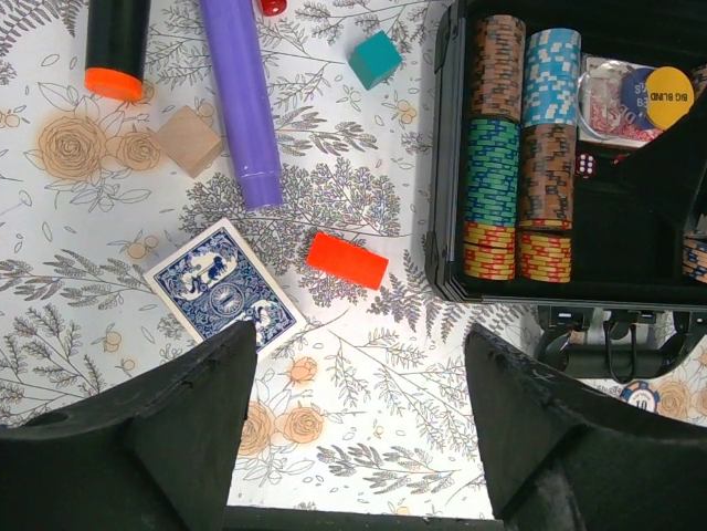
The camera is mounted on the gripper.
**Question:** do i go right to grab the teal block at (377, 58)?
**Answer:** yes

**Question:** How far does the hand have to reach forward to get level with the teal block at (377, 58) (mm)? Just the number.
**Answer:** 240

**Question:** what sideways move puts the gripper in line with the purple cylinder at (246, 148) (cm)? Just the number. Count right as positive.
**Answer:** -7.4

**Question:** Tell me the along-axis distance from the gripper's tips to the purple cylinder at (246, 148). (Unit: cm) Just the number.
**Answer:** 17.5

